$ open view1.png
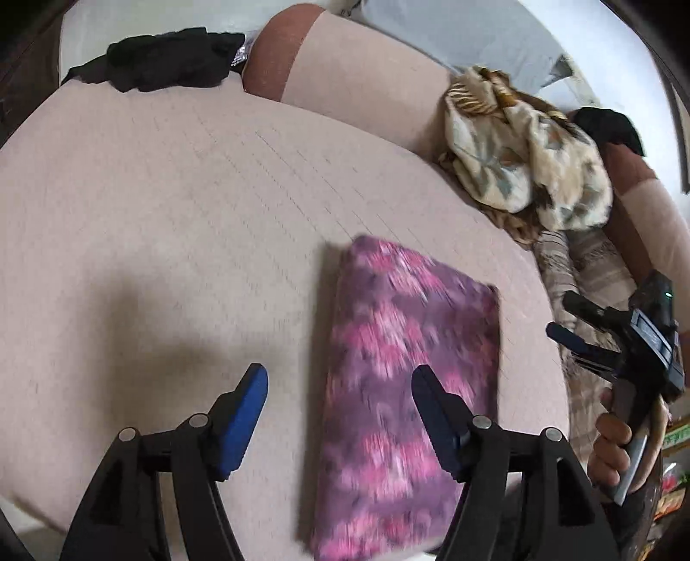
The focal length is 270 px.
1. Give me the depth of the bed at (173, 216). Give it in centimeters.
Estimated at 23.0 centimetres.
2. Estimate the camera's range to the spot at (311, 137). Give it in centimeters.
The depth is 38.0 centimetres.
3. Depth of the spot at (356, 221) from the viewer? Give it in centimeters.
It's 33.2 centimetres away.
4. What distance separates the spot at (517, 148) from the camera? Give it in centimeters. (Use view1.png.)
40.5 centimetres, roughly.
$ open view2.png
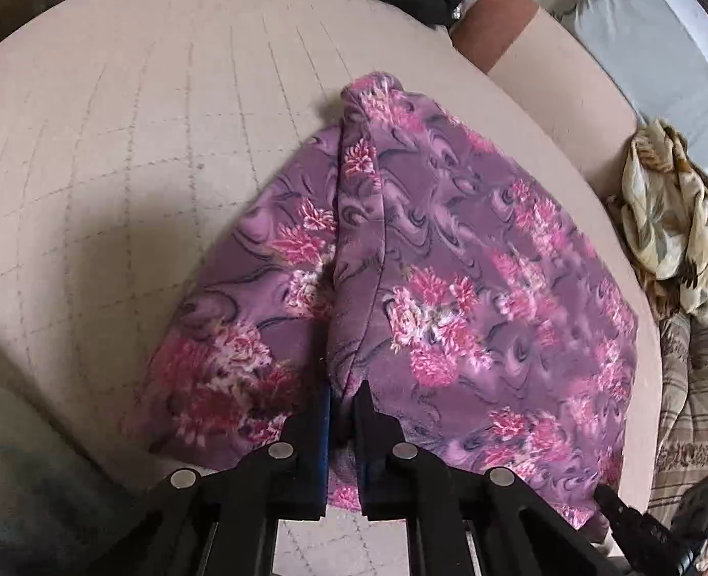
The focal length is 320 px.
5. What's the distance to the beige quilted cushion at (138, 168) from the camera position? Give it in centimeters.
Maybe 11.9 centimetres.
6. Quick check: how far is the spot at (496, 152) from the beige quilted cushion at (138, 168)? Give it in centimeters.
Around 23.3 centimetres, point to point.
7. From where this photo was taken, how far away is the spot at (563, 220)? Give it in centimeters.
About 22.1 centimetres from the camera.
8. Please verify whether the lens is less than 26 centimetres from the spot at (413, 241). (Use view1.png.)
no
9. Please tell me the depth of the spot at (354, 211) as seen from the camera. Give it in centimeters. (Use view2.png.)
The depth is 14.6 centimetres.
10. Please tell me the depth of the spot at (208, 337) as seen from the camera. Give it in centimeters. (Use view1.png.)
About 20.5 centimetres from the camera.
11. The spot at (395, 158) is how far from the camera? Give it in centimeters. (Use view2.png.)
Roughly 17.4 centimetres.
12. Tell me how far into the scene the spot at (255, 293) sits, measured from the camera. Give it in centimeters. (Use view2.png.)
Close to 12.3 centimetres.
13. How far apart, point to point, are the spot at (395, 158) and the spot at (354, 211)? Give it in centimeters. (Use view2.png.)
approx 5.5 centimetres
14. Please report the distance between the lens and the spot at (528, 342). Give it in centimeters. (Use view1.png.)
About 40.4 centimetres from the camera.
